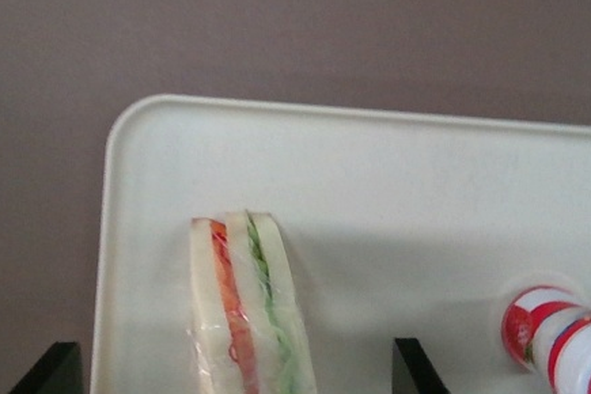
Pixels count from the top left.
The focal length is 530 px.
Q: From the camera's perspective on the wrist, up or down to point at the sandwich?
A: down
Q: Along the gripper's pointing direction, would the sandwich lie beyond a 5.6 cm advance? Yes or no?
A: yes
